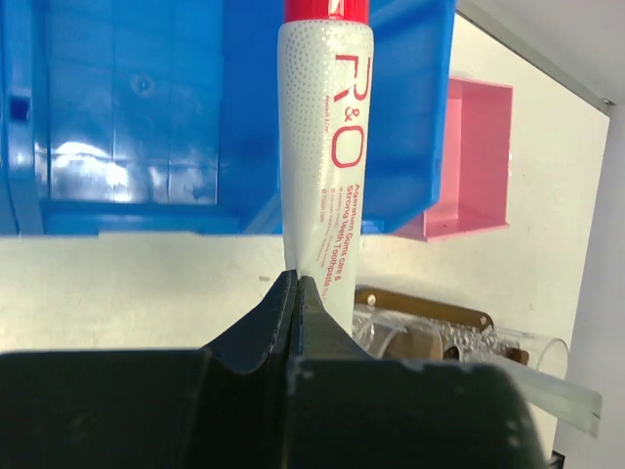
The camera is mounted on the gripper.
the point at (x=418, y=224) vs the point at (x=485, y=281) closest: The point at (x=418, y=224).
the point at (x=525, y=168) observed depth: 60.8 centimeters.
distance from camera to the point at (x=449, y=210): 51.0 centimeters.
